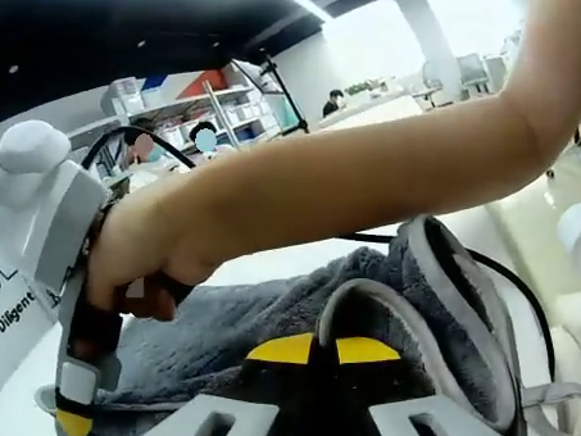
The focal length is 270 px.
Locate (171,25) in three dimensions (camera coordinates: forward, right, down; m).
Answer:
(2.485, -1.552, -2.344)

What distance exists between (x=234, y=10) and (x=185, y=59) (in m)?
1.077

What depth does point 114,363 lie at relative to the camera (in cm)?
12.1

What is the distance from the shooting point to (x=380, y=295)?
4.26 inches

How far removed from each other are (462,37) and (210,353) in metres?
5.807

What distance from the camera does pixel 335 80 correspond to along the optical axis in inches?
196.40

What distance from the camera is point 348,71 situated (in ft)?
15.824

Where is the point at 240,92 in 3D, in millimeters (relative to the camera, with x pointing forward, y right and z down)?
(4303, -907, -2148)

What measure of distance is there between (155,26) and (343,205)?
3.545 meters

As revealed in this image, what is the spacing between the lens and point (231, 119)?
12.305ft

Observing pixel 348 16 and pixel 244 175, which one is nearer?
pixel 244 175

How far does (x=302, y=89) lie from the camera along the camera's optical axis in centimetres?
530.2

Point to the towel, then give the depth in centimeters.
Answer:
(417, 330), 9.0 centimeters

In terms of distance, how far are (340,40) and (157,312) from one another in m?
5.877

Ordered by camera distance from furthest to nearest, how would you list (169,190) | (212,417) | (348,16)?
(348,16) > (169,190) > (212,417)

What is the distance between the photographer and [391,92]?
3.008 meters

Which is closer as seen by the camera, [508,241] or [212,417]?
[212,417]

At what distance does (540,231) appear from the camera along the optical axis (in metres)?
0.121
